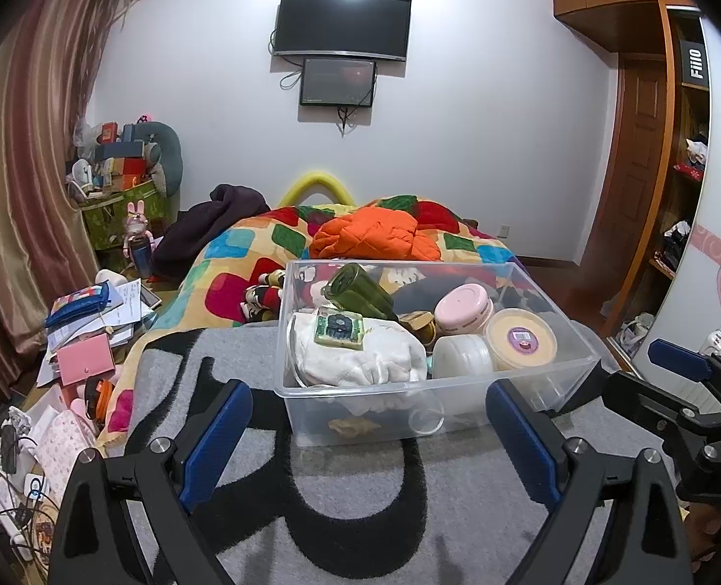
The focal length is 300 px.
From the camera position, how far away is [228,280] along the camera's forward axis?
648 millimetres

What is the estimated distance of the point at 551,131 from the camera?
5.126 ft

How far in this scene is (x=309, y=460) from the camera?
18.9 centimetres

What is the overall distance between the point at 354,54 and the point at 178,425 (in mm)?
1752

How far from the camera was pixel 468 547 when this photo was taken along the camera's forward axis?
0.435ft

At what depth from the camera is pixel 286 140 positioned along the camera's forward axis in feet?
5.068

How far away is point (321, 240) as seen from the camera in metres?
0.589

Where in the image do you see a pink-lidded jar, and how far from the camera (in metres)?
(463,302), 0.288 metres

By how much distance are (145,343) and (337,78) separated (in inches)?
60.75

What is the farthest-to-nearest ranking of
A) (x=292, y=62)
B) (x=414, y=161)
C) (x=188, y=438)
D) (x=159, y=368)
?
(x=414, y=161) → (x=292, y=62) → (x=159, y=368) → (x=188, y=438)

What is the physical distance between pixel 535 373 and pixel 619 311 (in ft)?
4.975

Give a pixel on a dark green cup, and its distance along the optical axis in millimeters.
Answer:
(360,292), 257 millimeters

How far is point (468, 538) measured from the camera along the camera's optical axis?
139 mm

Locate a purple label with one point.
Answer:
[521, 338]

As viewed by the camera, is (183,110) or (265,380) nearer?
(265,380)

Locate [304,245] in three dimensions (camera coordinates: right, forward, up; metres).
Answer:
(-0.168, 0.885, 0.141)

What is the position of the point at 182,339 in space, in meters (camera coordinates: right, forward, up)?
(-0.185, 0.270, -0.048)

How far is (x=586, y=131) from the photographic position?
154.4cm

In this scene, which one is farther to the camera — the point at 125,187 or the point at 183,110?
the point at 183,110

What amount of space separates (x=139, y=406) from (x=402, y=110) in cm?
179.9

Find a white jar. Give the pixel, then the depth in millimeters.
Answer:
(462, 355), 205 millimeters

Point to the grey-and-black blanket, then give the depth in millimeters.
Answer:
(370, 511), 159 millimeters
